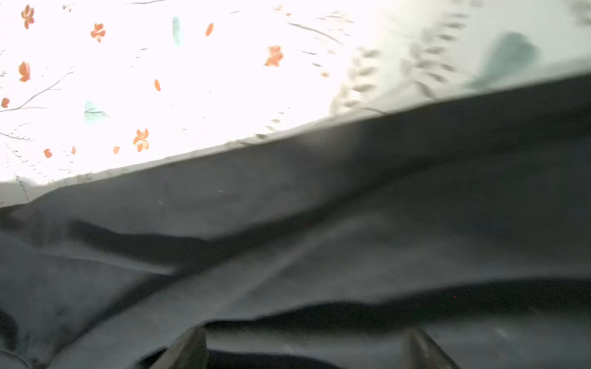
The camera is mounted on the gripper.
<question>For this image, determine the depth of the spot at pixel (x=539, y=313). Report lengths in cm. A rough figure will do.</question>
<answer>Roughly 13 cm from the viewpoint.</answer>
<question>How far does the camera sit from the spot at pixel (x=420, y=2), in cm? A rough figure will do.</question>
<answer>It's about 14 cm away.</answer>
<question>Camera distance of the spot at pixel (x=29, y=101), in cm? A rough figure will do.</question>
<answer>It's about 23 cm away.</answer>
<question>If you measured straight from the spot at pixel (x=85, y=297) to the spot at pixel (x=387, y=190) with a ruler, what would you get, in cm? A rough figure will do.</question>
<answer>Approximately 23 cm.</answer>
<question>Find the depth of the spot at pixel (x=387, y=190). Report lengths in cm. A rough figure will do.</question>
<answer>It's 15 cm away.</answer>
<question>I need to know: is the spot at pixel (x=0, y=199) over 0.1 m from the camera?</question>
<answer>Yes.</answer>
